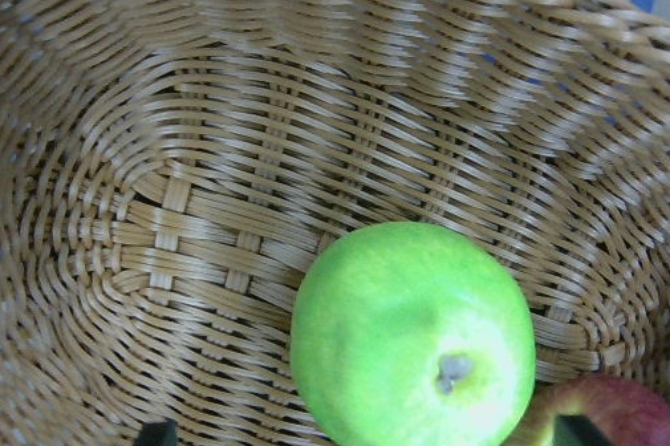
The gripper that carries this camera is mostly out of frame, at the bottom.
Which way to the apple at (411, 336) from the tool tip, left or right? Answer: right
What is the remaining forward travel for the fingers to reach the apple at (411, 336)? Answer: around 22 mm
